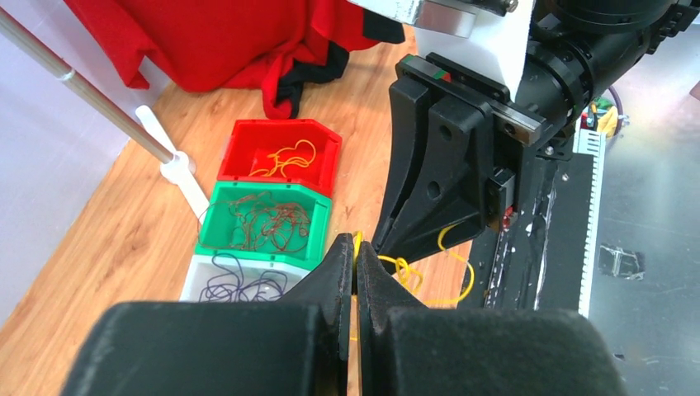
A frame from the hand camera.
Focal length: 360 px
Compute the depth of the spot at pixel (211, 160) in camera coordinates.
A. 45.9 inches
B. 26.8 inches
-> B
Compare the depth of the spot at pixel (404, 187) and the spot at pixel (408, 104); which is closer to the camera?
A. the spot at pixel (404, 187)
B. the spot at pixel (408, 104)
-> B
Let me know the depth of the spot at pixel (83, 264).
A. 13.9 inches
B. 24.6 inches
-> B
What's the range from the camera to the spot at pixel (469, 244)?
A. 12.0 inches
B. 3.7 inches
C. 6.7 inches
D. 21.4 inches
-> D
